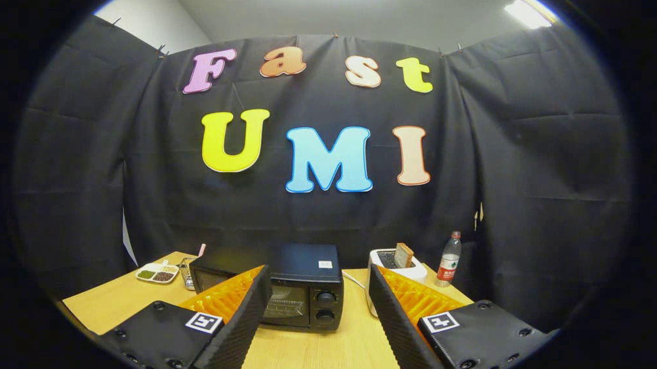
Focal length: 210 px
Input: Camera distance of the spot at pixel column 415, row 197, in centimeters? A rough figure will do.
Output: 89 cm
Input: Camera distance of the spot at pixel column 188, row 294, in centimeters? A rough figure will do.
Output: 44 cm
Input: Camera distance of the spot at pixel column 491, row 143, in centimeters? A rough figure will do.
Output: 70 cm
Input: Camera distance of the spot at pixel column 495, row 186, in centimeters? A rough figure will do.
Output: 68 cm
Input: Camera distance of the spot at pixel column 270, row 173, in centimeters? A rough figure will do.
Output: 82 cm
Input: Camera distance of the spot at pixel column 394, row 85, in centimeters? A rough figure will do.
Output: 90 cm
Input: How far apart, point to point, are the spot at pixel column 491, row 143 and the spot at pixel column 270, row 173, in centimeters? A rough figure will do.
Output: 95 cm
